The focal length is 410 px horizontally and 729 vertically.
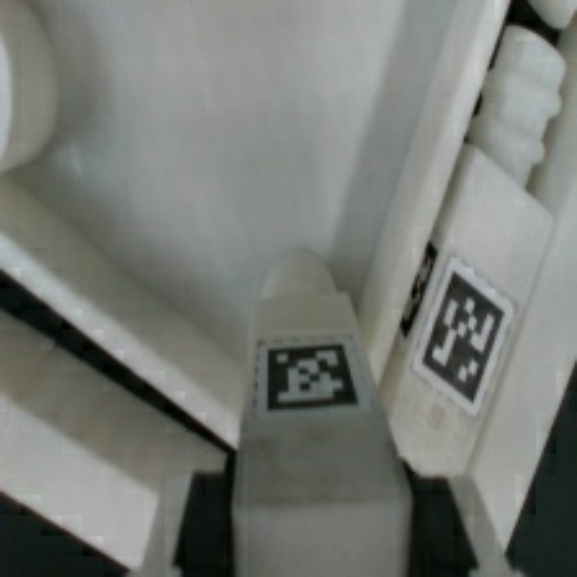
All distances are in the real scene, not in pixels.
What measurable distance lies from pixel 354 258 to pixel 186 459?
0.257 ft

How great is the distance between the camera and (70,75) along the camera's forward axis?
0.477ft

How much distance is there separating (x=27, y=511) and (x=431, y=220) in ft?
0.577

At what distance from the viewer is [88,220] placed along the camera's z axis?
15.4 cm

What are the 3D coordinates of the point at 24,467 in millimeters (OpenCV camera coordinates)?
(-91, 35, 139)

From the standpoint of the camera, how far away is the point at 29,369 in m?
0.147

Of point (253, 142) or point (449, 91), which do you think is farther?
point (253, 142)

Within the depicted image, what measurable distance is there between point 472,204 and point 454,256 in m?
0.011

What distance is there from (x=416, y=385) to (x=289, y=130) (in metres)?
0.068

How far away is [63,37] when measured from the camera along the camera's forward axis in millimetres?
143

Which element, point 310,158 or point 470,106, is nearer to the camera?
point 470,106

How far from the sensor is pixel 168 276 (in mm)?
158

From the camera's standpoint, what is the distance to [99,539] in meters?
0.142

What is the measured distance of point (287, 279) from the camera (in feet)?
0.485

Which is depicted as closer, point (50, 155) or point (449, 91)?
point (449, 91)

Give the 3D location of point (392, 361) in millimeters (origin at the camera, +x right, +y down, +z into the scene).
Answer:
(36, 16, 144)

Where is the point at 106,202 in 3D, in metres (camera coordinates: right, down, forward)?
(-0.069, -0.017, 0.153)

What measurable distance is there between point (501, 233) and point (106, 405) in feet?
0.473

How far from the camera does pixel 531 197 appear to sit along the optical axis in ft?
0.429

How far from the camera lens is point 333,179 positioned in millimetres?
153

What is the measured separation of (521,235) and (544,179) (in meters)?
0.018
